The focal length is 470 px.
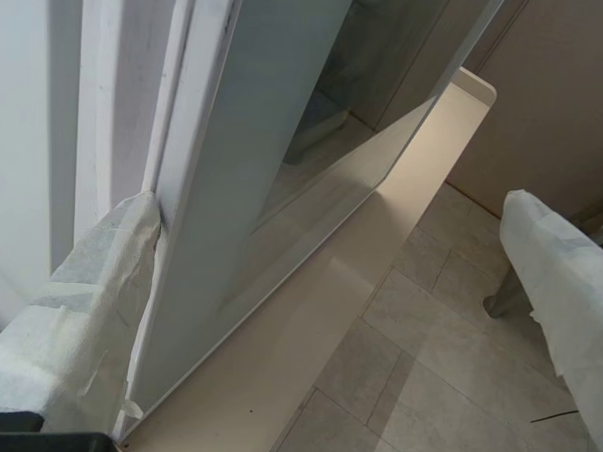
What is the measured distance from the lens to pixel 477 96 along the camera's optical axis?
0.869 metres

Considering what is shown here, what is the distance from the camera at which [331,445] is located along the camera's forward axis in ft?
4.047

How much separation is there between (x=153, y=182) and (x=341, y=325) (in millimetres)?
282

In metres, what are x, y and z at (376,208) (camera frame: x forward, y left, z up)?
(0.525, -0.083, 0.019)

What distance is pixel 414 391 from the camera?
4.706 ft

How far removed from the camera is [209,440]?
290mm

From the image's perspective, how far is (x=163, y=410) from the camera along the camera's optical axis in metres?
0.292

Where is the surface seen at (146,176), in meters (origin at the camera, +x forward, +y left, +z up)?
(0.142, 0.048, 0.015)

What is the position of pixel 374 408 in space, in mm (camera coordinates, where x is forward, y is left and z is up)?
(1356, -210, -535)

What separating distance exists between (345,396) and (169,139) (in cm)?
133.2

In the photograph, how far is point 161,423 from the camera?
0.286m

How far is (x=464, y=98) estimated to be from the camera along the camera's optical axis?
85.0cm

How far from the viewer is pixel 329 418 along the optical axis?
1.273m

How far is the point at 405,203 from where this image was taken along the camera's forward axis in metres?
0.556
